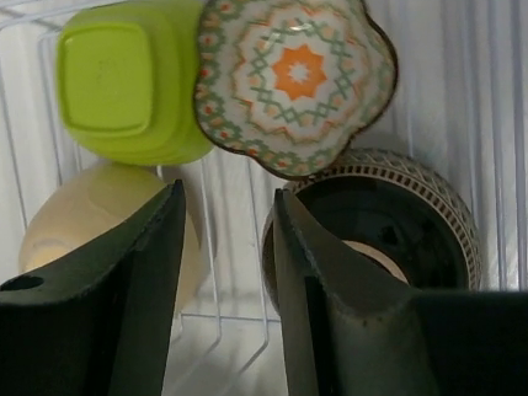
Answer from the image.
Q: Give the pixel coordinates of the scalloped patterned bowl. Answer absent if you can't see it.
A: (x=294, y=69)
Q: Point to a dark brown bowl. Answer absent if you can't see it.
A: (x=385, y=225)
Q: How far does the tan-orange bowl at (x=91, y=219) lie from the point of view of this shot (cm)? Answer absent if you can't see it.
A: 26.1
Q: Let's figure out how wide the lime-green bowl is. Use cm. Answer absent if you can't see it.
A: 7.7
